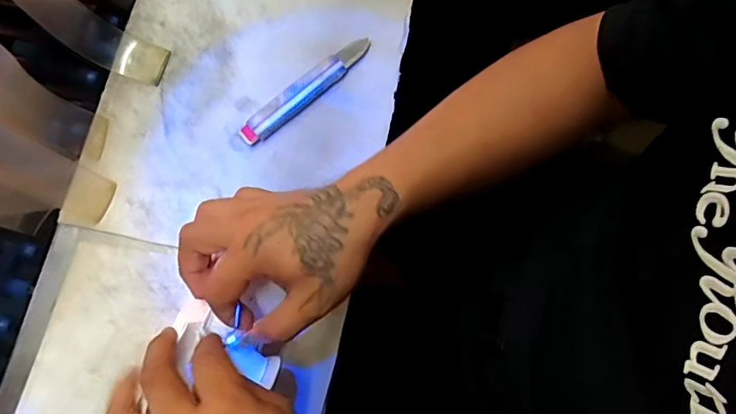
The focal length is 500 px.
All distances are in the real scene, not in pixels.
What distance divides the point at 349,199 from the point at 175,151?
0.250 m

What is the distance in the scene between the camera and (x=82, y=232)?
484 mm

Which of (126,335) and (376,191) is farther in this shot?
(126,335)

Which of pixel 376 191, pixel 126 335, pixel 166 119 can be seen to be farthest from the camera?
pixel 166 119

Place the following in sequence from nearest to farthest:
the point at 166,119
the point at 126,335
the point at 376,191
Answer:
the point at 376,191 → the point at 126,335 → the point at 166,119

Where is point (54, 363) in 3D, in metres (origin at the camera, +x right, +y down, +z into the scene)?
(-0.286, 0.143, 0.455)

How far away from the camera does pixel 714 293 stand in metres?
0.280

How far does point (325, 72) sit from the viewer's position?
20.32 inches

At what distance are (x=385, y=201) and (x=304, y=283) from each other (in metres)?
0.077

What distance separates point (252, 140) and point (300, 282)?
0.216m

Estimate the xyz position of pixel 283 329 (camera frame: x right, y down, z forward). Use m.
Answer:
(-0.059, 0.086, 0.349)

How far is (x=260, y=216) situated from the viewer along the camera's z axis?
34.1 centimetres

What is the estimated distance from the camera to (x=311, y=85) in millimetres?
512

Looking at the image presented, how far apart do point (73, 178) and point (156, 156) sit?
0.076 m

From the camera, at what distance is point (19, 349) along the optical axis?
1.538 feet

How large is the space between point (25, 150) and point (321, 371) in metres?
0.319

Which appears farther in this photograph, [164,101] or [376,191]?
[164,101]

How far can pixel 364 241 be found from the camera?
0.337 meters

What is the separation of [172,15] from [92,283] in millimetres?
289

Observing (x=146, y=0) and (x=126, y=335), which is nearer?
(x=126, y=335)

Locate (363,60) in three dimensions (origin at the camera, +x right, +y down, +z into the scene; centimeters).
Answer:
(-0.4, -15.3, 52.2)

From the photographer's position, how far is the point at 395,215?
34.7 cm
